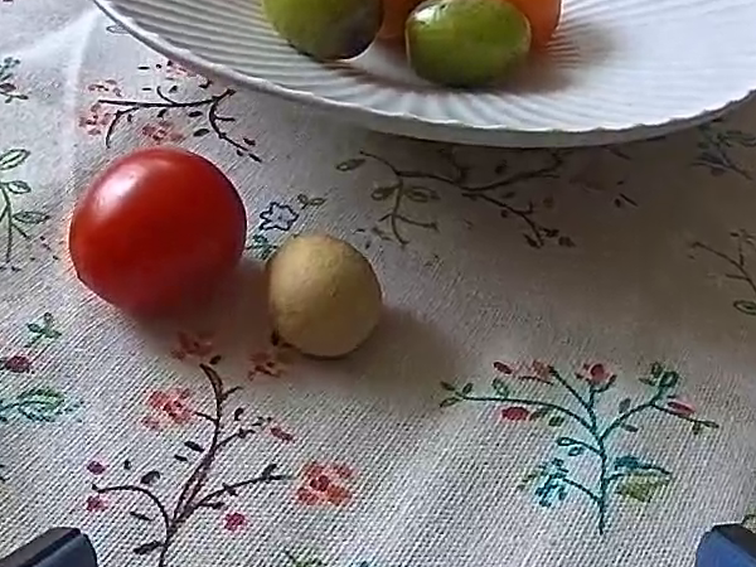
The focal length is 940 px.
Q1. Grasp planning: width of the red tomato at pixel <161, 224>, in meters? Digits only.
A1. 0.036

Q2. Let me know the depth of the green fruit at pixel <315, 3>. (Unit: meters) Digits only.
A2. 0.234

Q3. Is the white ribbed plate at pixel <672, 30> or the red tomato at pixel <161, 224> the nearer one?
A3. red tomato

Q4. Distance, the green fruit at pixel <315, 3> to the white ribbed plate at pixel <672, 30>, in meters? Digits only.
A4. 0.108

